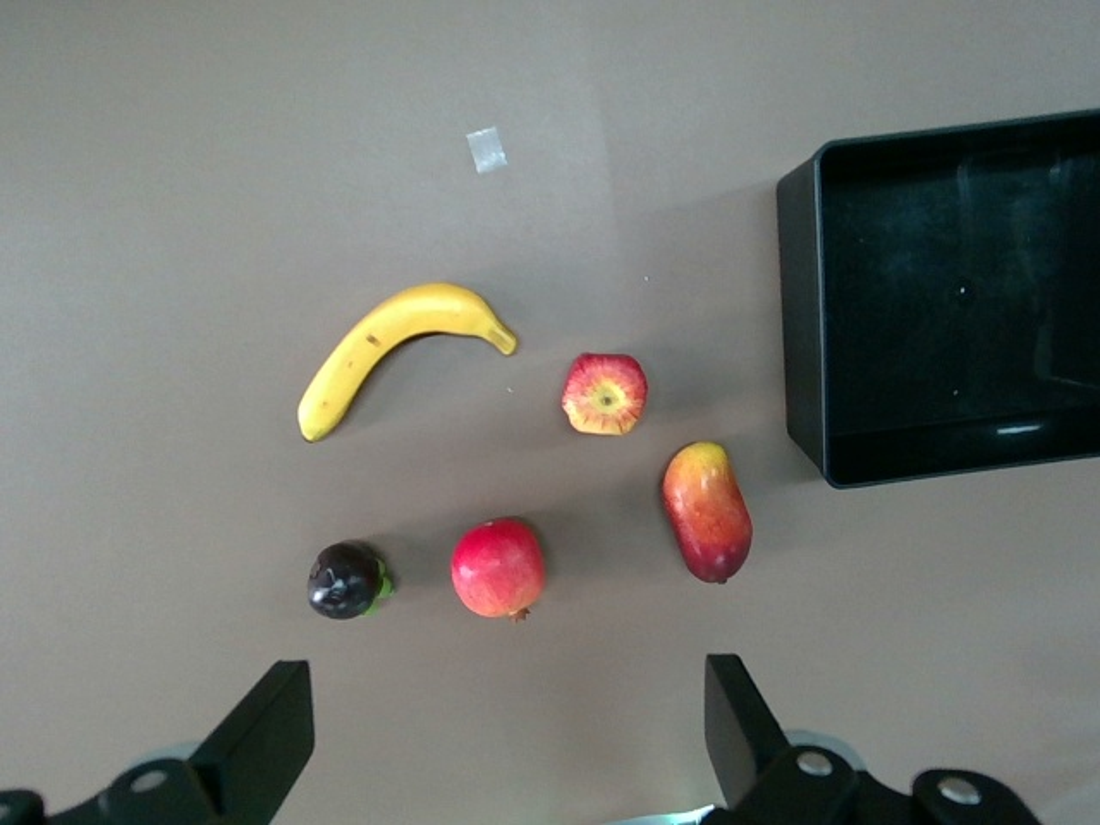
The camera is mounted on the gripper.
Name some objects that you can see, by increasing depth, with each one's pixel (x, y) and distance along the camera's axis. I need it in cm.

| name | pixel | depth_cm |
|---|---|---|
| red apple | [604, 394] | 50.3 |
| yellow banana | [425, 308] | 51.0 |
| red apple | [497, 568] | 53.1 |
| red apple | [703, 501] | 53.8 |
| black plastic bin | [941, 287] | 55.1 |

